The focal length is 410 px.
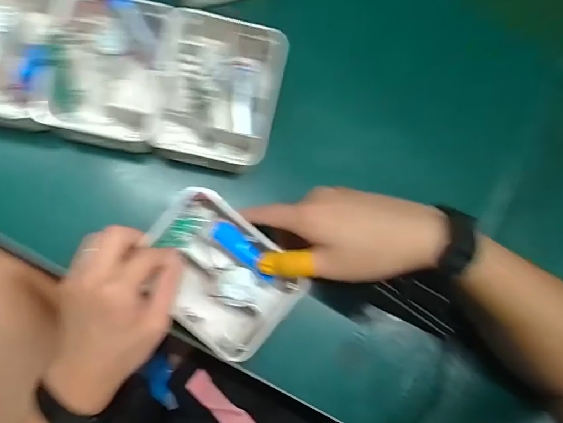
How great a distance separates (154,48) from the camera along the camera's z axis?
36.8 centimetres

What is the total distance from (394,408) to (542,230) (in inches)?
9.59

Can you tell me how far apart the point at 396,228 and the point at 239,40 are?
0.718 ft

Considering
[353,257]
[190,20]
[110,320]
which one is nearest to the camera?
[110,320]

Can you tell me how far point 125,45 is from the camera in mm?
357

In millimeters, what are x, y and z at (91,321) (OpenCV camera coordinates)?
(-142, 82, 281)

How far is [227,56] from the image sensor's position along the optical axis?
386 mm

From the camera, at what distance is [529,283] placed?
34.3 cm

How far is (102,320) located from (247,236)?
0.451ft

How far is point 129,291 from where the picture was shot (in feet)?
0.954

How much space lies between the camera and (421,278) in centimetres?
31.6

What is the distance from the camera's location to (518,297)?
0.354 meters

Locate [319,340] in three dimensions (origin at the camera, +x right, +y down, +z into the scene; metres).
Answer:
(0.034, 0.128, 0.406)

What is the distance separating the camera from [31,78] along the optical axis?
0.330 meters

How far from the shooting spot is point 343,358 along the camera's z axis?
16.15 inches

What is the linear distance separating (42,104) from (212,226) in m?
0.183

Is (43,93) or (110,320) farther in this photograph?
(43,93)

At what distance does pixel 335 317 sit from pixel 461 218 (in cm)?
15.6

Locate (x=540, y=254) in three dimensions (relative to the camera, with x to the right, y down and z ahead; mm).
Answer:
(276, 51, 506)

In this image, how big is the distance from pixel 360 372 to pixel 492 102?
31.6cm

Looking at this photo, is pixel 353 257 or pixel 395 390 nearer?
pixel 353 257

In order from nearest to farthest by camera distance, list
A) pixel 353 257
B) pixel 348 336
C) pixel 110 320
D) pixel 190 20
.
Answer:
pixel 110 320 < pixel 353 257 < pixel 190 20 < pixel 348 336

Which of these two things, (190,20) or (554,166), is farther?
(554,166)
